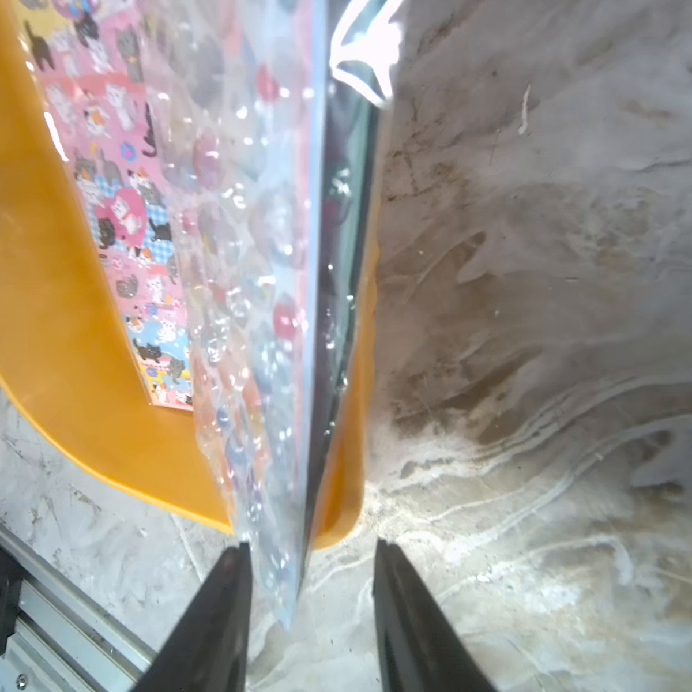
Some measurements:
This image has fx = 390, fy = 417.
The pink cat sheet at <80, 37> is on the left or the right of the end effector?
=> For the pink cat sheet at <80, 37>, it's left.
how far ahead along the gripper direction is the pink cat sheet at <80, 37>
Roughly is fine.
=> The pink cat sheet at <80, 37> is 9 centimetres ahead.
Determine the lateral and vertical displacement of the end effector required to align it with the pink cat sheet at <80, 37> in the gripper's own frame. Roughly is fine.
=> To center the pink cat sheet at <80, 37> on the tool axis, the gripper moves 8 centimetres to the left and 12 centimetres up.
